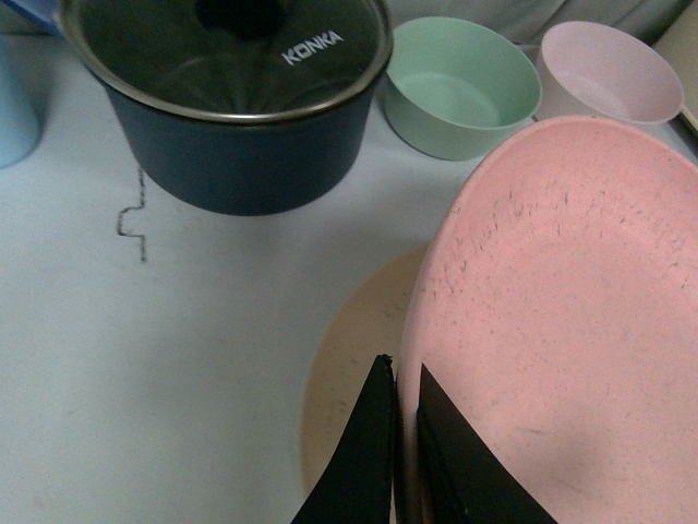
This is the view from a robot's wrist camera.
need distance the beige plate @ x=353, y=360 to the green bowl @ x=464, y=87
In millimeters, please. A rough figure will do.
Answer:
262mm
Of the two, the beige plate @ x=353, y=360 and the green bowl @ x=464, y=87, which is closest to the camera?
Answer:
the beige plate
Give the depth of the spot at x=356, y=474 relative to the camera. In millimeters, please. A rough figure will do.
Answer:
66mm
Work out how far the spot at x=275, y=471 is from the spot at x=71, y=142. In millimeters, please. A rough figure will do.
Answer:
243mm
